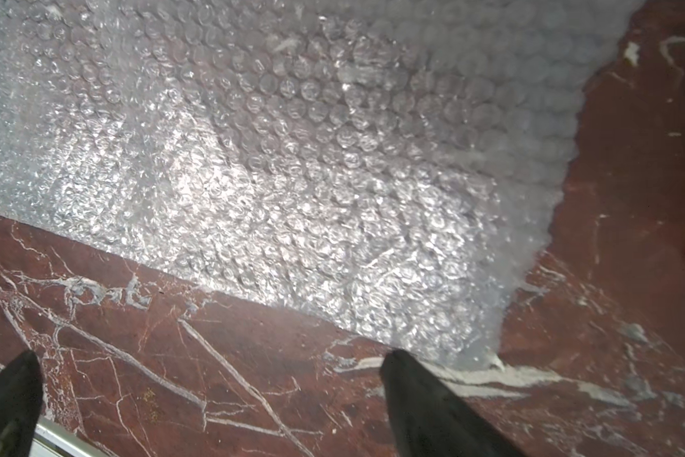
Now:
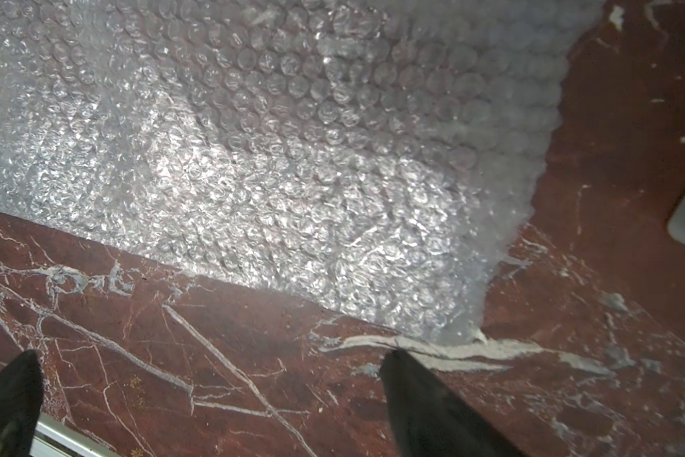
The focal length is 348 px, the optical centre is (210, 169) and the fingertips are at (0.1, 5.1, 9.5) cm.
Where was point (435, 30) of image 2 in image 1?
[453, 62]
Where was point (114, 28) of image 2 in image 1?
[142, 52]
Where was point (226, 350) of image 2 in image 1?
[240, 367]
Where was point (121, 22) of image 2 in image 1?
[149, 46]
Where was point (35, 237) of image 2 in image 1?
[56, 248]
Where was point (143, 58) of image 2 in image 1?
[169, 80]
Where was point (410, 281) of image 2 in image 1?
[427, 304]
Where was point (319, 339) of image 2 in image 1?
[334, 359]
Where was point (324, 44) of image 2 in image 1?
[344, 72]
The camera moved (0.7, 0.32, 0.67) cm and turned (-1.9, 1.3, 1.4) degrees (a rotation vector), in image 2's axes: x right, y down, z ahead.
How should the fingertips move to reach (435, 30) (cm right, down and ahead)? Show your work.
In image 1: (453, 62)
Lens distortion: small, but non-square pixels can throw off triangulation
Depth ≈ 15.0 cm
Right of the camera ≈ 9.7 cm
Down from the camera ≈ -5.6 cm
From the fingertips = (right, down, depth) − fingertips = (9.7, -5.6, 15.0) − (0.1, 5.1, 9.5) = (9.6, -10.7, 5.5) cm
If I closed now, would that point be between the fingertips? no
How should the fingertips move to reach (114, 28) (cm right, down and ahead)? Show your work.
In image 1: (142, 52)
Lens distortion: small
With the camera's turn undone = (142, 52) rotated by (1.9, -1.3, -1.4) degrees = (130, 40)
Parallax in x = 130 − 114 = 16 px
Pixels from centre = 130 − 210 = -80 px
Depth = (focal length × move right − pixels from centre × move ahead) / parallax = (348 × 0.7 − (-80) × 0.67) / 16 = (243.6 − (-53.6)) / 16 = 297.2 / 16 = 18.6 cm
Right of the camera ≈ -5.1 cm
Down from the camera ≈ -7.0 cm
From the fingertips = (right, down, depth) − fingertips = (-5.1, -7.0, 18.6) − (0.1, 5.1, 9.5) = (-5.2, -12.1, 9.1) cm
If I closed now, would that point be between the fingertips? no
